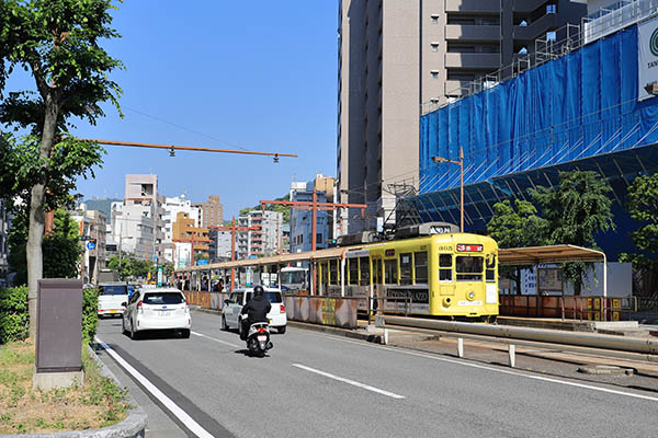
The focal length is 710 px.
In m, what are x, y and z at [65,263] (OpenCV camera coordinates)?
(-8.73, 1.47, 23.36)

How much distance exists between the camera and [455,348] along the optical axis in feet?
61.6

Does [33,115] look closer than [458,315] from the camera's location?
Yes

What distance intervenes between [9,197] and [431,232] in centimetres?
1443

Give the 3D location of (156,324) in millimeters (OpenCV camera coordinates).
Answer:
(-5291, 3242, 21609)

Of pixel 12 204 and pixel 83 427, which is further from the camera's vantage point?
pixel 12 204

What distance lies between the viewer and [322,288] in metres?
32.1

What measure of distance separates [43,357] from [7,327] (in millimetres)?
6776

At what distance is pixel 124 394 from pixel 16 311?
316 inches

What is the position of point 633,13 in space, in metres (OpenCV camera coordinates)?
(20.18, -13.64, 46.78)

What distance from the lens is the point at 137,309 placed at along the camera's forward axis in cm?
2173

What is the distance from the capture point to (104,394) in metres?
9.08

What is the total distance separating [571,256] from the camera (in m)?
25.5

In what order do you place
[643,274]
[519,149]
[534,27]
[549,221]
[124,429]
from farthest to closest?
[534,27]
[519,149]
[643,274]
[549,221]
[124,429]

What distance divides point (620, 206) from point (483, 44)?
36210mm

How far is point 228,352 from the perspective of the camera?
1773 cm

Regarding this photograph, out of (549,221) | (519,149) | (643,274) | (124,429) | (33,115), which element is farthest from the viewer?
(519,149)

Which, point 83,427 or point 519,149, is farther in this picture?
point 519,149

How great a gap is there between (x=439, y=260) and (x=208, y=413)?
15784 mm

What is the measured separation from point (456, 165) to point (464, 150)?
1552 millimetres

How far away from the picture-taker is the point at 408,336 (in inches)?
869

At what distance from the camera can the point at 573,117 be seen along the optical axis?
50.2 m

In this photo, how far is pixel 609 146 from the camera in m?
45.8
